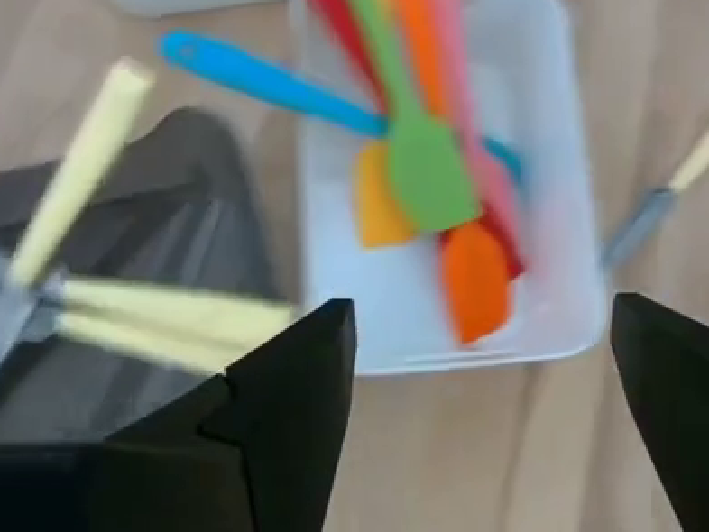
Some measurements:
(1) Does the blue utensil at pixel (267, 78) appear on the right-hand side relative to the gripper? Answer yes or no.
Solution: no
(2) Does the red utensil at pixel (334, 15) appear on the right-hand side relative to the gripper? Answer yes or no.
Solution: no
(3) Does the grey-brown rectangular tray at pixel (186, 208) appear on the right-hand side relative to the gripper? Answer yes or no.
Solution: no
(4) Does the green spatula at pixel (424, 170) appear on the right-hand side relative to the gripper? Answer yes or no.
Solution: no
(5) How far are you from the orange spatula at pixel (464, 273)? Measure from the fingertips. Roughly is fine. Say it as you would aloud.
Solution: twenty-one centimetres
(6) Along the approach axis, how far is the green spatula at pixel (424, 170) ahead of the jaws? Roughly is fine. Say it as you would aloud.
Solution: nineteen centimetres
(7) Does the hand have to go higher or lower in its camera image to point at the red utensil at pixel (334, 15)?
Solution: up
